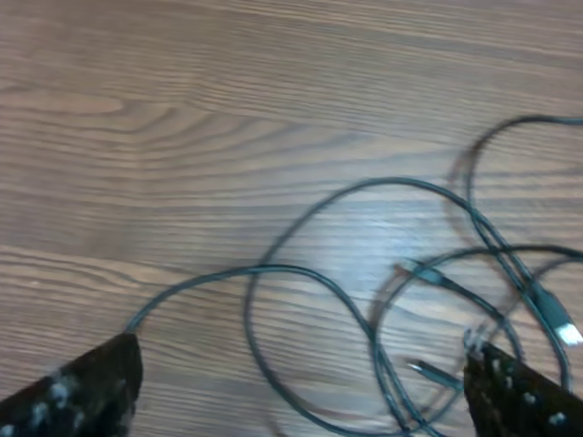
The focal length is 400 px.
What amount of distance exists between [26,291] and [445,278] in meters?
0.301

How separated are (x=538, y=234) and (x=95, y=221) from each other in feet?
1.086

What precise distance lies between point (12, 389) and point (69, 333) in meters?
0.051

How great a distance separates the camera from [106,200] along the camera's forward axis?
29.8 cm

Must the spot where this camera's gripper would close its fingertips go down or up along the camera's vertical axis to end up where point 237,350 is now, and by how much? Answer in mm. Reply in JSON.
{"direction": "down", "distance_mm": 59}

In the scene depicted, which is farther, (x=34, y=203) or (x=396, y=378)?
(x=34, y=203)

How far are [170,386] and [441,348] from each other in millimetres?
192

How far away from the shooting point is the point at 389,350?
0.908 ft

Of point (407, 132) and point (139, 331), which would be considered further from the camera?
point (407, 132)

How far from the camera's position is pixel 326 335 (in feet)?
0.916

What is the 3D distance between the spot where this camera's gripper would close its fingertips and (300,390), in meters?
0.198

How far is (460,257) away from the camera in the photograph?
28.6cm

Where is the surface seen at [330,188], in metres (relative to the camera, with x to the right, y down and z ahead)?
(0.030, -0.022, 0.297)

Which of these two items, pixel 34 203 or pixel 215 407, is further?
pixel 34 203

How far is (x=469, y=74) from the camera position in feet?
1.019

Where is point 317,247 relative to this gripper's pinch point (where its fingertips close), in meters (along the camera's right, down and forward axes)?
(0.016, -0.013, 0.194)

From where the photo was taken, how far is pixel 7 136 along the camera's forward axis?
1.009 feet

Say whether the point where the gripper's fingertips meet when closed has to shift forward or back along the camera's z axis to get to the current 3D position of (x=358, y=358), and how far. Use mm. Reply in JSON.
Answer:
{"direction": "forward", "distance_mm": 181}

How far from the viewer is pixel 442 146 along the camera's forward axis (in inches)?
11.85

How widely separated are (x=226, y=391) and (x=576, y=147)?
0.323m

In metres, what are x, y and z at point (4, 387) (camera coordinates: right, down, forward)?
(-0.196, 0.116, 0.277)

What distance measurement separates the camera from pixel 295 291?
0.285 m

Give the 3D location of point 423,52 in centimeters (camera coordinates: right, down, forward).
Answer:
(10.7, -13.4, 31.4)

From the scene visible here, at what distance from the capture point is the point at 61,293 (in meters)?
0.287

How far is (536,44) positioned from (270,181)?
0.812ft
